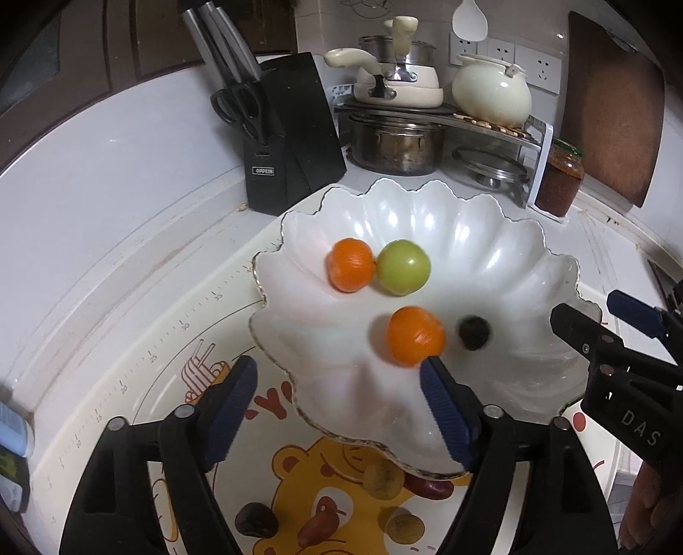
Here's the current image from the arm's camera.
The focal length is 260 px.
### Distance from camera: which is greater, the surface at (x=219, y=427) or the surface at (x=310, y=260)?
the surface at (x=310, y=260)

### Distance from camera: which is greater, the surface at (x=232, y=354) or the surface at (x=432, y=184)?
the surface at (x=432, y=184)

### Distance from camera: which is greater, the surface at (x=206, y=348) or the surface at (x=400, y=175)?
the surface at (x=400, y=175)

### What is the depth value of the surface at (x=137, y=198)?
25.3 cm

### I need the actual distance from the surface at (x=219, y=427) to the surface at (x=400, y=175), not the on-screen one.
49.1 cm

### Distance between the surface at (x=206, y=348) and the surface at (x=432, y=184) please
29.6 cm

